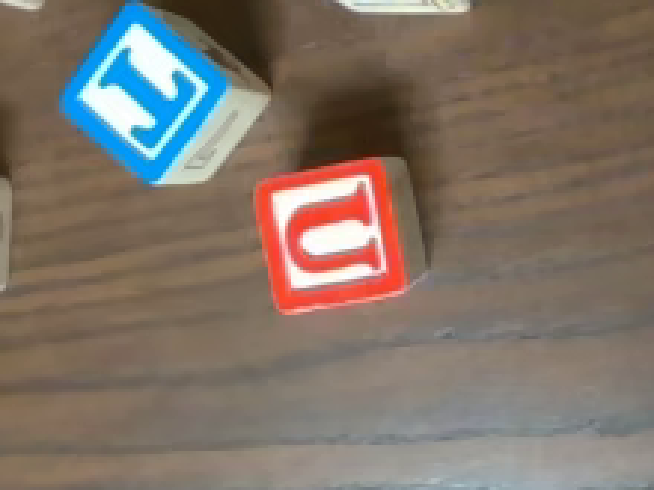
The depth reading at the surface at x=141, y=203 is twenty-six centimetres.
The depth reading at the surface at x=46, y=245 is twenty-seven centimetres.
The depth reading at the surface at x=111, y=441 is twenty-seven centimetres.
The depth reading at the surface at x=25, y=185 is twenty-seven centimetres.
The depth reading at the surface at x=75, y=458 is twenty-seven centimetres.
